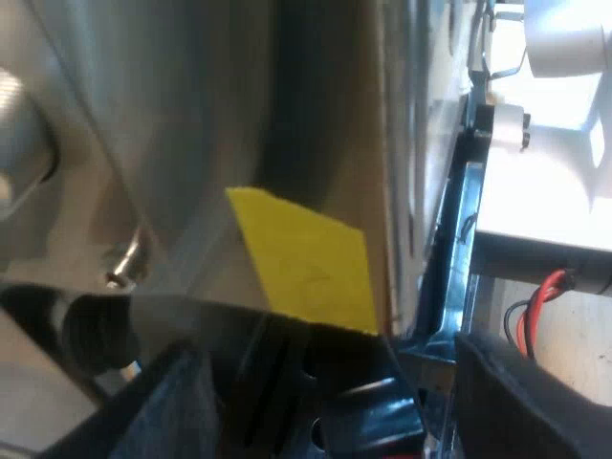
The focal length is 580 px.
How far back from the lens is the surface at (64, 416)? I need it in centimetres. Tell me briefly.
In this image, the depth of the surface at (64, 416) is roughly 28.3 cm.
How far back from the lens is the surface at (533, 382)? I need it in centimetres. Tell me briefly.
In this image, the depth of the surface at (533, 382) is roughly 9.1 cm.
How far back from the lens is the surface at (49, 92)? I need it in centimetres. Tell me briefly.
In this image, the depth of the surface at (49, 92) is roughly 9.8 cm.
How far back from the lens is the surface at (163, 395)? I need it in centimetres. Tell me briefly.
In this image, the depth of the surface at (163, 395) is roughly 9.2 cm.
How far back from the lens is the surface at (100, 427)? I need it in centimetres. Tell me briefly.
In this image, the depth of the surface at (100, 427) is roughly 8.3 cm.
